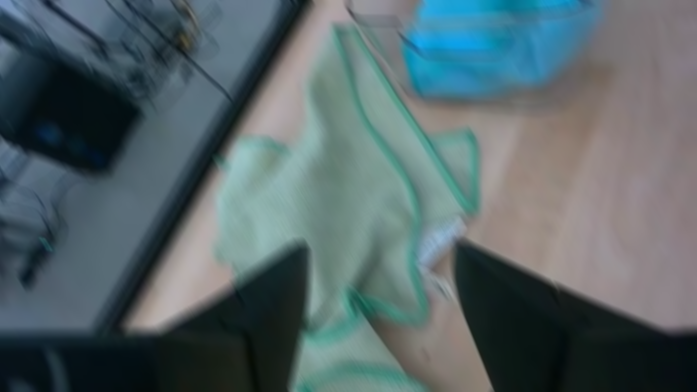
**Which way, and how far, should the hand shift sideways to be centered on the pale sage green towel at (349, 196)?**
0.013 meters left

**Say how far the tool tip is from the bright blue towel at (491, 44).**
~0.224 meters

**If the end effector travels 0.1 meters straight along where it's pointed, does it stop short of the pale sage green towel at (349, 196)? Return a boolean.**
true

